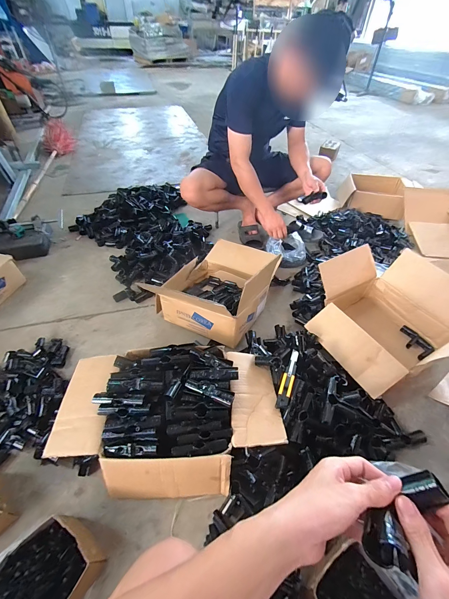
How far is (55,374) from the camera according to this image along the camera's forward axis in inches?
33.46

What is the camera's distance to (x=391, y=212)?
1668 mm

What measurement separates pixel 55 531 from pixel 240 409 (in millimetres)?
478

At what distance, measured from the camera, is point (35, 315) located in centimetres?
105.1

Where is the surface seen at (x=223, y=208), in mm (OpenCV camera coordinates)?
(-7, -458, 1339)

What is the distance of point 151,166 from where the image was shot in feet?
7.519

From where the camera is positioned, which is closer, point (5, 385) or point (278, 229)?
point (5, 385)

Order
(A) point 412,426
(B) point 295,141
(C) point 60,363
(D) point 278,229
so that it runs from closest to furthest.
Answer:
(A) point 412,426
(C) point 60,363
(D) point 278,229
(B) point 295,141

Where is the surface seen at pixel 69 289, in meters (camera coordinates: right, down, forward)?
(-0.686, -0.045, 1.174)

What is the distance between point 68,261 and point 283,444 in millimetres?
1264

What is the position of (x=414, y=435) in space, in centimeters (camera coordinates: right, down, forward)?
(54.8, 39.3, 76.9)

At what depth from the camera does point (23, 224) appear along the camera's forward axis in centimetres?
131.3

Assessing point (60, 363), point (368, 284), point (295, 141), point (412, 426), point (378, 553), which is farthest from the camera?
point (295, 141)

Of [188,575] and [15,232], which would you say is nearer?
[188,575]

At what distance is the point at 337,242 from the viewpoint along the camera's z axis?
142.9 centimetres

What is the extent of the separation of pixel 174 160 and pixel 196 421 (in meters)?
2.303

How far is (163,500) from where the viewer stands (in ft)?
2.199

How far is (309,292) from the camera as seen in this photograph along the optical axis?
3.847 ft

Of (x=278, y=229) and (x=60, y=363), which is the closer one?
(x=60, y=363)

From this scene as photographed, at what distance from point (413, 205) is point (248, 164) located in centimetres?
126.7

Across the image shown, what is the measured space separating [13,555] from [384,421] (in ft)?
3.092

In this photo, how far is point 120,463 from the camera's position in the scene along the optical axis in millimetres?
621

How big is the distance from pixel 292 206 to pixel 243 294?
3.837 feet
